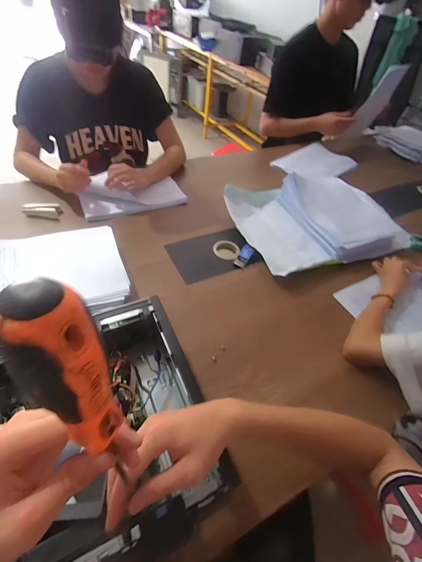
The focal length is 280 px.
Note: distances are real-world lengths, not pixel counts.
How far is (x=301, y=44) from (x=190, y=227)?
1.223 m

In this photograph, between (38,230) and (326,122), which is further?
(326,122)

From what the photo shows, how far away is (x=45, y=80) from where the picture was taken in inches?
33.61

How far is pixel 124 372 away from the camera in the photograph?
486mm

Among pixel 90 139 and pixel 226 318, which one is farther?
pixel 90 139

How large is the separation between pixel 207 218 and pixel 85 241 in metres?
0.349

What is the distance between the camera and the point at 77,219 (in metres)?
0.779

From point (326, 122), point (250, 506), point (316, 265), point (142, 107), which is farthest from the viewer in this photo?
point (326, 122)

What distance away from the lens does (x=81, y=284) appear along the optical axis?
57.5cm

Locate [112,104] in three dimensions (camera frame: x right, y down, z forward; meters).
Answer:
(-0.317, -0.568, 0.916)

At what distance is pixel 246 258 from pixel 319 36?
1.356 m

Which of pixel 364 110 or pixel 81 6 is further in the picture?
pixel 364 110

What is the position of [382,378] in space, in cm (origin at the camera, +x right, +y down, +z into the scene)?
(31.9, 18.2, 52.9)

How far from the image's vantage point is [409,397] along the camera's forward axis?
1.679 ft

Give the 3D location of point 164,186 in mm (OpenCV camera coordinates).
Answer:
(-145, -295, 890)

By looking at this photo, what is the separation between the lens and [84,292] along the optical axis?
1.872 ft

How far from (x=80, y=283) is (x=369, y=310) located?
0.635 meters

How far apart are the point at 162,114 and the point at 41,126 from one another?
1.299 feet

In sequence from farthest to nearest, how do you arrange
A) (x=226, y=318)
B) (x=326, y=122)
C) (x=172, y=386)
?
1. (x=326, y=122)
2. (x=226, y=318)
3. (x=172, y=386)

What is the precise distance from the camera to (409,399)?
511 millimetres

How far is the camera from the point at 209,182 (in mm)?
1045

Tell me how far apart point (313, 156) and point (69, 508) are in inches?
50.29

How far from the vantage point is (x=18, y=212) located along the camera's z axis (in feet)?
2.509
